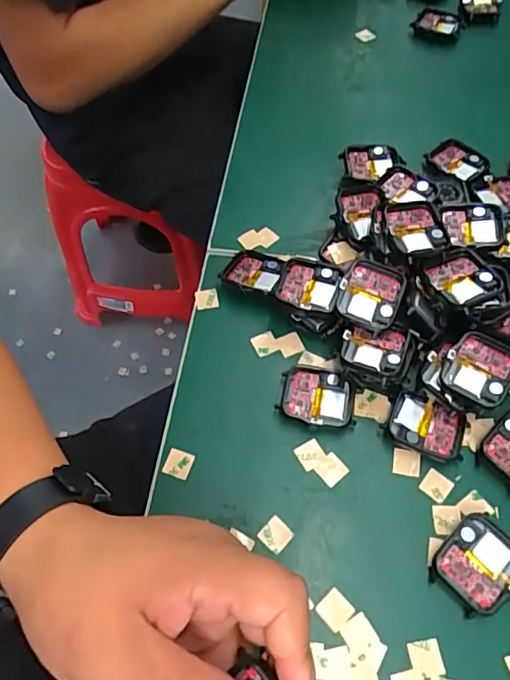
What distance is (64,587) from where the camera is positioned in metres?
0.213

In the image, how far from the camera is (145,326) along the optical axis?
118.3 centimetres

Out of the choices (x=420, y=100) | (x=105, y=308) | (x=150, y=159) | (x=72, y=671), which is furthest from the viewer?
(x=105, y=308)

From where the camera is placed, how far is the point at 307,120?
491mm

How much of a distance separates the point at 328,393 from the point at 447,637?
0.463 feet

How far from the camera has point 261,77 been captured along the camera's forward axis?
0.511 m

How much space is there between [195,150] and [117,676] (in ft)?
2.015

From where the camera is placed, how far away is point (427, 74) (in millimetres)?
489

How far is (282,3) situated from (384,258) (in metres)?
0.358

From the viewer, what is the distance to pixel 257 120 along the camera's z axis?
500mm

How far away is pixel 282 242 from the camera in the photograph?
0.396 meters

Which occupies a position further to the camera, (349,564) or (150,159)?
(150,159)

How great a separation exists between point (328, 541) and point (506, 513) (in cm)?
10.0

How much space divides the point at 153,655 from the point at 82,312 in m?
1.043

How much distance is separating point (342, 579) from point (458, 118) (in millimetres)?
416

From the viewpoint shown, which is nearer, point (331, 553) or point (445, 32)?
point (331, 553)

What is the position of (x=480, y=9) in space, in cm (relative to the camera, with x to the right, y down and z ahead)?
(22.8, -33.5, 53.0)

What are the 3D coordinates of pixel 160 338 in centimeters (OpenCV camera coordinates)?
(-20.9, -0.4, 117.0)

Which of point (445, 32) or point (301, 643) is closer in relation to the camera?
point (301, 643)

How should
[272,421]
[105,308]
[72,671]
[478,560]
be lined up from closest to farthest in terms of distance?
[72,671], [478,560], [272,421], [105,308]

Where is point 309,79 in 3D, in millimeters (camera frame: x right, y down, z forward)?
(53, -251, 506)

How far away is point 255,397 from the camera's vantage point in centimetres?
33.6

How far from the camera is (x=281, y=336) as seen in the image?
35.5 centimetres
